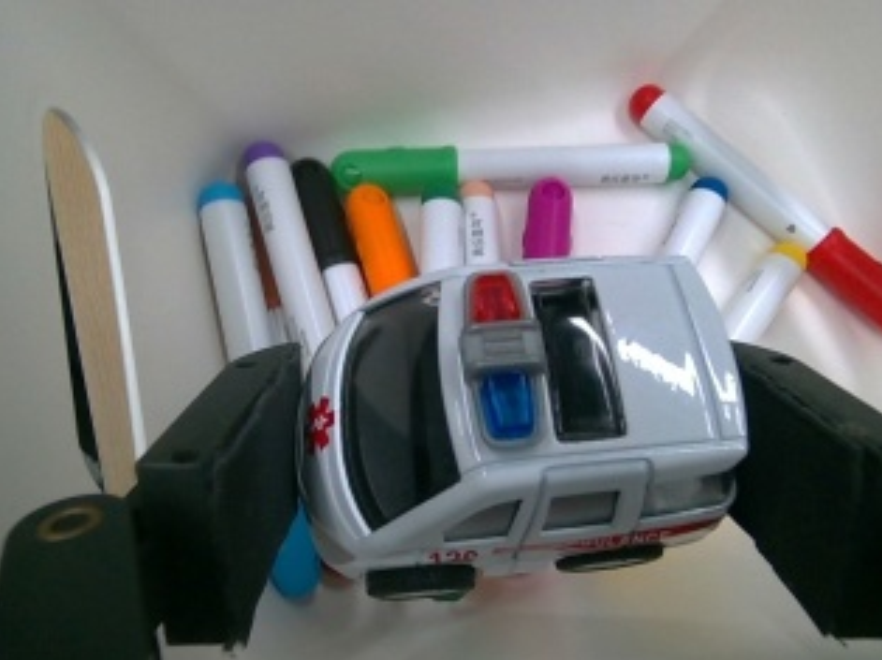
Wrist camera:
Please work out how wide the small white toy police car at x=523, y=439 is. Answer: Approximately 0.043 m.
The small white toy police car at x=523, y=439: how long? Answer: Approximately 0.062 m.
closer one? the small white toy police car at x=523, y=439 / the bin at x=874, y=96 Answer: The small white toy police car.
